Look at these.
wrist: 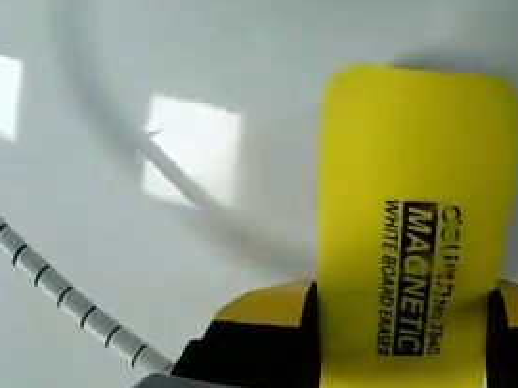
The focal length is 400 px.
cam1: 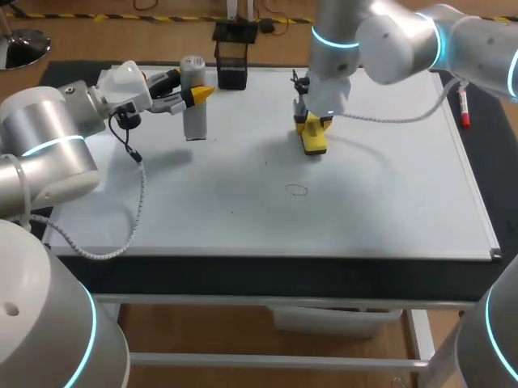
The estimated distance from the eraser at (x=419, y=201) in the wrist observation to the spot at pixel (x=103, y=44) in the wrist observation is fourteen centimetres.
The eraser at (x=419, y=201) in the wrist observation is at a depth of eight centimetres.
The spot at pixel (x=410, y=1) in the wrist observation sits twelve centimetres from the camera.
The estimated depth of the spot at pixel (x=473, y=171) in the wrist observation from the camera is eight centimetres.
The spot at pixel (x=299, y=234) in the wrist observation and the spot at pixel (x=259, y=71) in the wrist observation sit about six centimetres from each other.
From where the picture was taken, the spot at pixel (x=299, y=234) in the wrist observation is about fifteen centimetres away.
